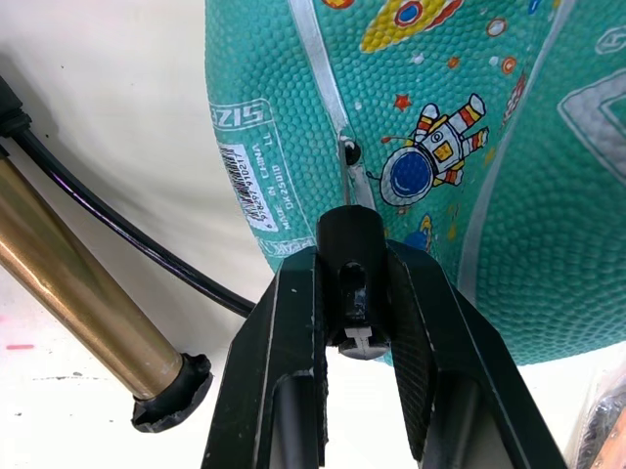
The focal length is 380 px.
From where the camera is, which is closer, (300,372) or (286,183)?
(300,372)

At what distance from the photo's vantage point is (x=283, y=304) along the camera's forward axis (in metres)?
0.074

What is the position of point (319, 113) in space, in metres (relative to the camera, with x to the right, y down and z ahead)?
(0.001, -0.032, 0.107)

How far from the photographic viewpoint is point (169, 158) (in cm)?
18.3

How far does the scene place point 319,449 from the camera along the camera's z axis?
0.216 feet

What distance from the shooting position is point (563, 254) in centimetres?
7.8

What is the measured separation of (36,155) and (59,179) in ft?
0.040

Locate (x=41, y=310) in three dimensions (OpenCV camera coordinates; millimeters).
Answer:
(-141, 41, 196)

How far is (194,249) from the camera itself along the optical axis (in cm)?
20.0

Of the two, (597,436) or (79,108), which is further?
(597,436)

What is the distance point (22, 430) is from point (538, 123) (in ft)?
0.950

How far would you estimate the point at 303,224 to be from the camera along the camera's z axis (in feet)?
0.406

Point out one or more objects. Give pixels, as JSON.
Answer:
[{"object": "thin metal needle", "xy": [346, 178]}]

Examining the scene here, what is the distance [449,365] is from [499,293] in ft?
0.118

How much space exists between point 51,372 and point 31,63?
0.526 ft

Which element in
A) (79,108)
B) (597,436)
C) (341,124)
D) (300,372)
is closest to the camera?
(300,372)

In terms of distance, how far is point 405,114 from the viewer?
10.8 cm

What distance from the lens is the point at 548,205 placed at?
7.8cm
